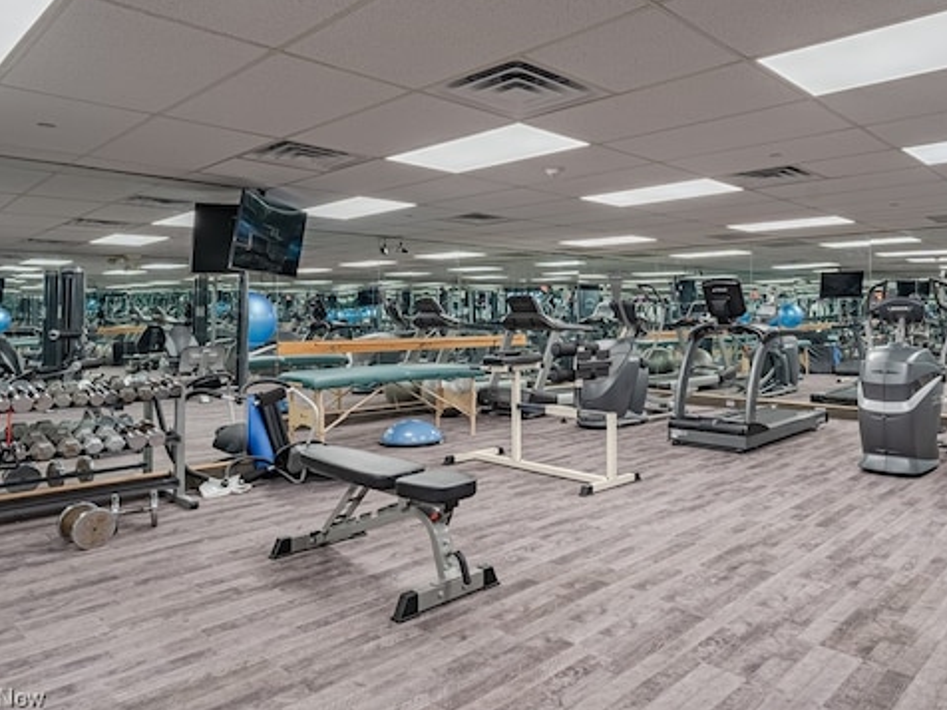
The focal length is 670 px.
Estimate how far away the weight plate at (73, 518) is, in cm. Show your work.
Opposite edges: (90, 502), (64, 541)
Physical size ≈ 24.4 cm
Size in the image = √((90 - 64)² + (541 - 502)²) = 47 px
Distance = focal length × physical size / size in the image = 670 × 24.4 / 47 = 347.8 cm
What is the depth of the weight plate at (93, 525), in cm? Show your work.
Opposite edges: (71, 529), (116, 528)
Physical size ≈ 23.6 cm
Size in the image = √((116 - 71)² + (529 - 528)²) = 45 px
Distance = focal length × physical size / size in the image = 670 × 23.6 / 45 = 351.4 cm
